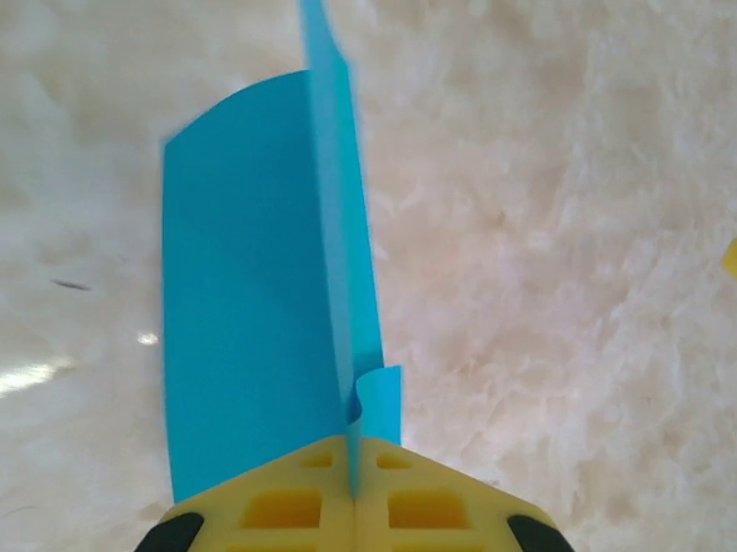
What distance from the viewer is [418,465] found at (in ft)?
0.257

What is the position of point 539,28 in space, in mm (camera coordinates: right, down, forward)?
(110, -159, 320)

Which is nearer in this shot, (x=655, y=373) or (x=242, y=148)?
(x=242, y=148)

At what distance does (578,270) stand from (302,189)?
0.193m

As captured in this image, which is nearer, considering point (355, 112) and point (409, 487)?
point (409, 487)

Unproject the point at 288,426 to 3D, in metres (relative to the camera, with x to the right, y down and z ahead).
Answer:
(-0.038, 0.071, 0.229)

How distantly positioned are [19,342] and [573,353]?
0.298 meters

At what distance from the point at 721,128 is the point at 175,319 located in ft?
1.459

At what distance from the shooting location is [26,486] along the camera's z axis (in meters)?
0.180

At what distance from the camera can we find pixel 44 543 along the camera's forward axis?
18.2 cm

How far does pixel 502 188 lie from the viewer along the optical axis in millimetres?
297

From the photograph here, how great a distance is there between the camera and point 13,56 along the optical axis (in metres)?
0.186

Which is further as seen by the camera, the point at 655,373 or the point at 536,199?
the point at 655,373

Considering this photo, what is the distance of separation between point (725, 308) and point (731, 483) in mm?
137

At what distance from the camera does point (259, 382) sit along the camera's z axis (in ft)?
0.738

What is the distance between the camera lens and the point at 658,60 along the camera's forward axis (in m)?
0.376

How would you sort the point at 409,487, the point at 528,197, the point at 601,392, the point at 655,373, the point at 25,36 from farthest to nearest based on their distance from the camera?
1. the point at 655,373
2. the point at 601,392
3. the point at 528,197
4. the point at 25,36
5. the point at 409,487

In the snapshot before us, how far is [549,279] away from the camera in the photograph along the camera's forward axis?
31.1cm

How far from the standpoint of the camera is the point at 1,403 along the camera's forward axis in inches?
7.00

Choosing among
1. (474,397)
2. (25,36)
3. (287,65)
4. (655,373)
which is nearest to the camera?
(25,36)

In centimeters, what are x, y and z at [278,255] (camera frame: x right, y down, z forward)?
(-4.3, -0.9, 23.2)

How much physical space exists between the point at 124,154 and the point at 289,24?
103 millimetres
